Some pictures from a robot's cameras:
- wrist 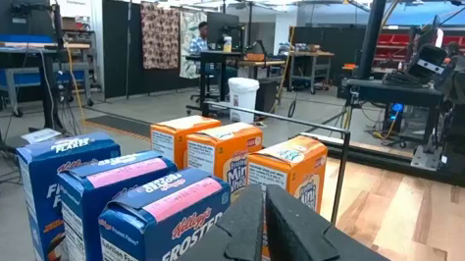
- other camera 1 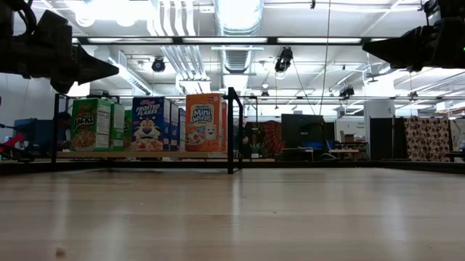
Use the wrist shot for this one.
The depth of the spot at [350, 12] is 18.1 ft.
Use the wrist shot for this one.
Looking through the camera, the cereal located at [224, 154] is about 1.0 ft away.
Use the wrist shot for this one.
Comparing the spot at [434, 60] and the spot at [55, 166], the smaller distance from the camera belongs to the spot at [55, 166].
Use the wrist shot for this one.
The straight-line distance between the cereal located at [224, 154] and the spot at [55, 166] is 0.5 ft.
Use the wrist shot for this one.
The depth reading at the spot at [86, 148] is 0.9 ft.
